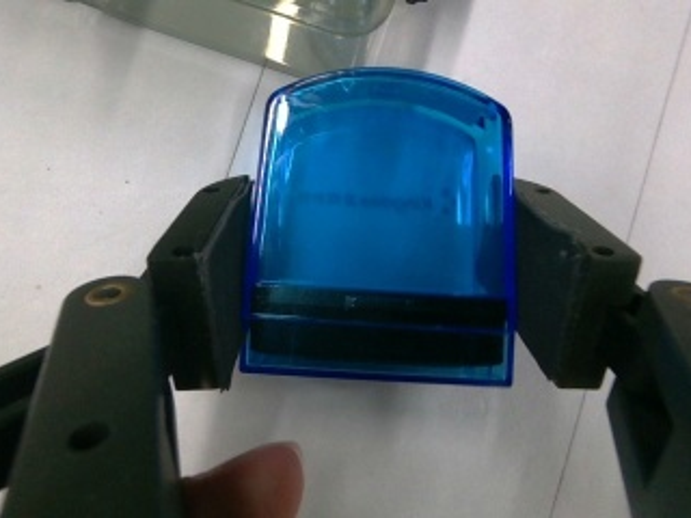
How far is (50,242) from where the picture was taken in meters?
0.107

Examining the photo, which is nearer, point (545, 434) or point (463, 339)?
point (463, 339)

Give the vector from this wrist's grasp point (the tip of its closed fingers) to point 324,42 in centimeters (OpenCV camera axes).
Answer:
(-0.9, -4.6, 0.2)

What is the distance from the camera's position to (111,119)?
109 millimetres

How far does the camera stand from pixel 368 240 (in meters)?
0.083

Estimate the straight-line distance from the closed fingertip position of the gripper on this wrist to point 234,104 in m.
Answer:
0.044

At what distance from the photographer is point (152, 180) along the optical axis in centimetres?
10.9

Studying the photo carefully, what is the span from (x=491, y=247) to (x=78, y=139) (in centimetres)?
9.6

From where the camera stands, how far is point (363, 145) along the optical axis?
0.277ft

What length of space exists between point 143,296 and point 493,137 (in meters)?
0.066

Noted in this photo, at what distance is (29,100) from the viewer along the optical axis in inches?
4.30

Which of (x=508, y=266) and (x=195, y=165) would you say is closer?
(x=508, y=266)

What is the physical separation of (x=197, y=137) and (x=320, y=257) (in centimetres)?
5.0

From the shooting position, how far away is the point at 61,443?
0.150ft

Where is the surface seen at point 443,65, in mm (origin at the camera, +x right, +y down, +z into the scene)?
(23, -46, 110)

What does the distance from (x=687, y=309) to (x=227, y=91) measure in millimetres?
99

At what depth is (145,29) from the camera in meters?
0.110

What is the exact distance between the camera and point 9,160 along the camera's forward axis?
0.108 meters

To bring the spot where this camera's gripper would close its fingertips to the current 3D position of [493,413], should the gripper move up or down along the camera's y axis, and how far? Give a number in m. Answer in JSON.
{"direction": "down", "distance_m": 0.040}

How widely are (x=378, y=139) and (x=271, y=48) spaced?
44 mm

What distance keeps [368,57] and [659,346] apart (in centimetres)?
8.5

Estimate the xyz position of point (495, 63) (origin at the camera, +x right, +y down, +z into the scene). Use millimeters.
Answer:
(36, -46, 111)

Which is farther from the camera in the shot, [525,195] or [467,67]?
[467,67]

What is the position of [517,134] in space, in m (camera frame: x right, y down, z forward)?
(0.040, -0.029, 0.110)

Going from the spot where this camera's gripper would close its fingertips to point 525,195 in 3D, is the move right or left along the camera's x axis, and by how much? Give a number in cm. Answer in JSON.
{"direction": "right", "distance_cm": 2.9}
